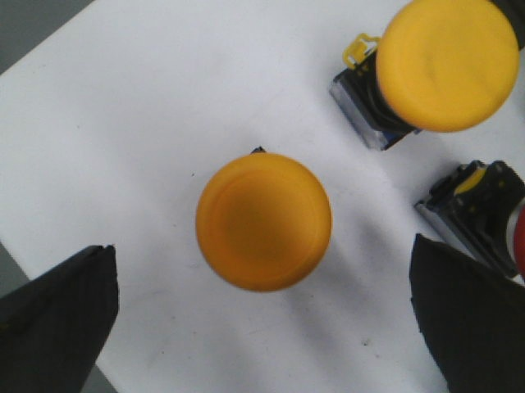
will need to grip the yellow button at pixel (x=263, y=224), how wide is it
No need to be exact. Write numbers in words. four centimetres
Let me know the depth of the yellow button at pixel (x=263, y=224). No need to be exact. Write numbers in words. eleven centimetres
